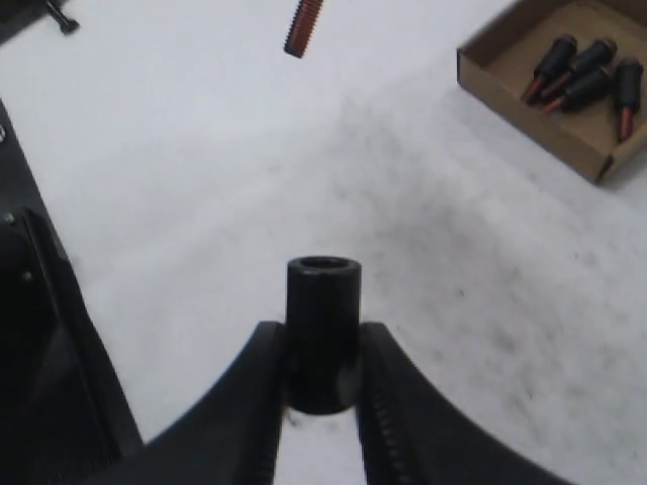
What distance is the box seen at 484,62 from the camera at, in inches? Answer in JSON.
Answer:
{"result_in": 17.2}
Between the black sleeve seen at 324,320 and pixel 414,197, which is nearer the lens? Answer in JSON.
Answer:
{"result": "black sleeve seen at 324,320"}
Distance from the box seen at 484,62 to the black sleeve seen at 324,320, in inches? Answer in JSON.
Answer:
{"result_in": 15.4}
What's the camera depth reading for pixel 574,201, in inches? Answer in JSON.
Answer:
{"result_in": 14.8}
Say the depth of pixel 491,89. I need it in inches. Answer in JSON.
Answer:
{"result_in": 15.9}
